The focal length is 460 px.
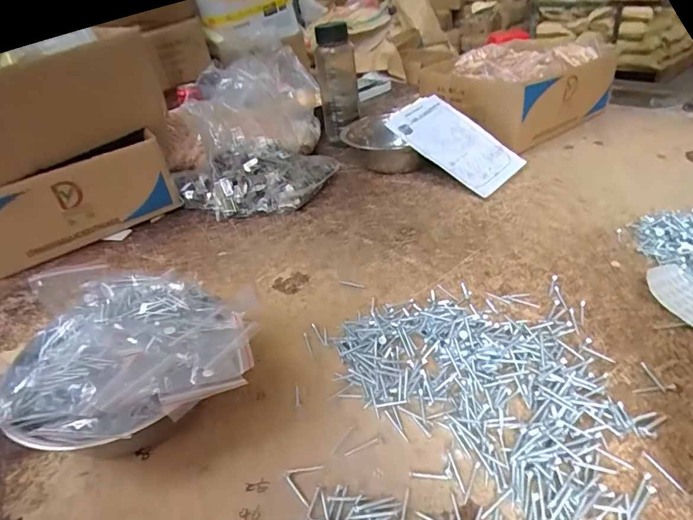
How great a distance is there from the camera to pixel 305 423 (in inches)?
16.41

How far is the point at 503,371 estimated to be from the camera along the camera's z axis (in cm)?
43.0

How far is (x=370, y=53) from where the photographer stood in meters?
2.682

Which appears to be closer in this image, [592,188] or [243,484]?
[243,484]

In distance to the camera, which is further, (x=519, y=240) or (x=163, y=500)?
(x=519, y=240)

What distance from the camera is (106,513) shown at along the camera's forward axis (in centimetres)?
36.8

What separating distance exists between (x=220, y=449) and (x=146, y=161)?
0.541 metres

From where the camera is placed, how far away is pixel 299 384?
1.470ft

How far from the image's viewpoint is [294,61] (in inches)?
58.53

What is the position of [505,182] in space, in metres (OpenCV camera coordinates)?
(0.267, -0.130, 0.766)

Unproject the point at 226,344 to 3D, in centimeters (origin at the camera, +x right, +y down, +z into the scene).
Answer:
(-10.1, 7.2, 38.6)

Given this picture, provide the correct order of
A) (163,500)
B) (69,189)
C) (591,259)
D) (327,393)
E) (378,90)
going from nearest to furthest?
(163,500), (327,393), (591,259), (69,189), (378,90)

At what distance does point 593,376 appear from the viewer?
0.418 metres

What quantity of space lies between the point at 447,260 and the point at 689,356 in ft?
0.892

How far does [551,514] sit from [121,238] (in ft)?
2.389

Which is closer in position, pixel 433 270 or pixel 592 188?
pixel 433 270

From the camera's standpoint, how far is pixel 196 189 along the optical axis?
80.5 cm

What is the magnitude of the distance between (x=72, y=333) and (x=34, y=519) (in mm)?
153

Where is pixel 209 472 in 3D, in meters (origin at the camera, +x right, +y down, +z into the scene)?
(-0.116, 0.180, 0.387)

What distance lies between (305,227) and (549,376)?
429mm

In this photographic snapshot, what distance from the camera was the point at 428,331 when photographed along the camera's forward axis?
469 millimetres

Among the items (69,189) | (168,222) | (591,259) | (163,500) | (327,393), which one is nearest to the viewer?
(163,500)

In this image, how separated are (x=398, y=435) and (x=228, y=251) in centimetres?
40.2
